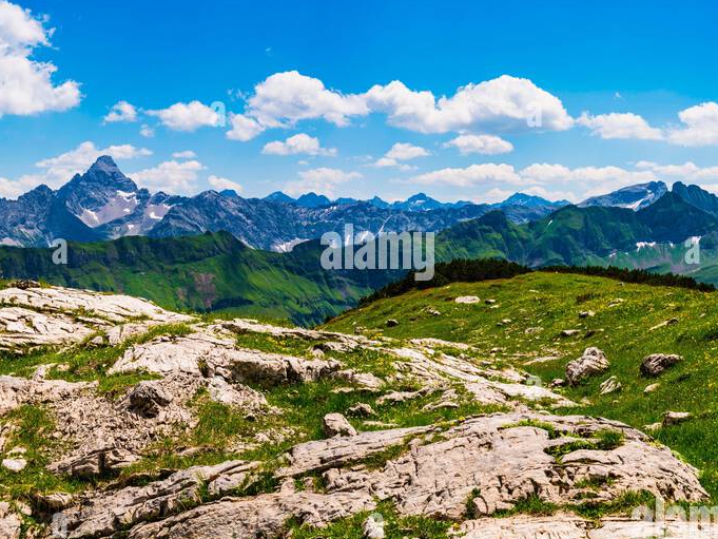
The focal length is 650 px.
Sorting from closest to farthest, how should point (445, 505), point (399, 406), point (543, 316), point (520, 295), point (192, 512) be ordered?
point (445, 505) → point (192, 512) → point (399, 406) → point (543, 316) → point (520, 295)

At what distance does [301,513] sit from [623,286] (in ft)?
207

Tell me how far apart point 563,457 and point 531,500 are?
2.26 m

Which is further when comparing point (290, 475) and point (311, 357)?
point (311, 357)

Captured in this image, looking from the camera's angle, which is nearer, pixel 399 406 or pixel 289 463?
pixel 289 463

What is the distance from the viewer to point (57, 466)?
2269 cm

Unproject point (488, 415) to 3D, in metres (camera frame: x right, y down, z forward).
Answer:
(4.46, 5.00, 21.86)

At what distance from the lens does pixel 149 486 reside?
20272mm

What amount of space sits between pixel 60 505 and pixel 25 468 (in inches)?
136

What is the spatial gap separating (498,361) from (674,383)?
14.8m

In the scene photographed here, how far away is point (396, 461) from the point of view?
1870cm

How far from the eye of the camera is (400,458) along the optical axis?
18853 mm

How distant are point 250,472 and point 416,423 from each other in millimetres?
7154

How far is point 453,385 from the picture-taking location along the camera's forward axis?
2857cm

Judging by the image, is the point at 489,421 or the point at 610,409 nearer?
the point at 489,421

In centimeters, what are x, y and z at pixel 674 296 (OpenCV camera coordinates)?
(2570, 228, 5203)

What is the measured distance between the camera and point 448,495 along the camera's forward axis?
51.4 ft

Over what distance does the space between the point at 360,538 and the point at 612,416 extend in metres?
16.3

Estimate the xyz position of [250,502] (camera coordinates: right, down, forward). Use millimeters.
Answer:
(-3027, 6553, 17991)

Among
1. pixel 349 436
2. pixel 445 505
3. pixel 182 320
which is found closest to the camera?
pixel 445 505

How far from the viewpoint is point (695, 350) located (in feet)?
105

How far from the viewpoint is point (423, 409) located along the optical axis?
85.4 ft

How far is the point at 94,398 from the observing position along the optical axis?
2609 centimetres
